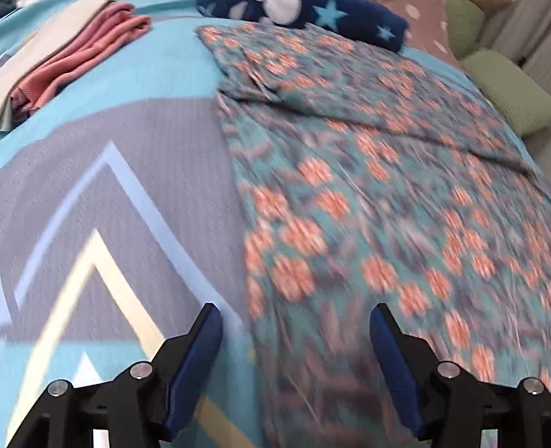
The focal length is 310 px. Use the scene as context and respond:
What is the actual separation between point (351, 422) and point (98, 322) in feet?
0.349

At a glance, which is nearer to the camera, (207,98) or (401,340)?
(401,340)

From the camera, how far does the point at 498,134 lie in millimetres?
358

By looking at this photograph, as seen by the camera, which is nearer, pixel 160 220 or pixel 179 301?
pixel 179 301

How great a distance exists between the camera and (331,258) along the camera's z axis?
14.4 cm

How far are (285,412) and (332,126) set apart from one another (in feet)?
0.618

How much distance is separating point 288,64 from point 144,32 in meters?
0.204

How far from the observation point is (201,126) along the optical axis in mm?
187

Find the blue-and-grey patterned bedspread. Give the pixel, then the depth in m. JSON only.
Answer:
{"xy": [50, 218], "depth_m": 0.134}

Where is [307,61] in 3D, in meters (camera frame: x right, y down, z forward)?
(0.029, -0.163, 0.277)

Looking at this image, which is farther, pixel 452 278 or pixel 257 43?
pixel 257 43

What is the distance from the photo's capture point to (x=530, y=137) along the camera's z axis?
3.243 feet

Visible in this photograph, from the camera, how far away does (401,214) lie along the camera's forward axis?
0.593 ft

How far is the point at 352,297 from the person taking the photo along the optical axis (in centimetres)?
13.4

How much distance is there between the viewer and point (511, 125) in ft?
2.988

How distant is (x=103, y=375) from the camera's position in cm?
9.2

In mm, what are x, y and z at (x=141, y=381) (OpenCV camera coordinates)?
(-36, 41, 68)

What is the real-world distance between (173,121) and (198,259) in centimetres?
10.4
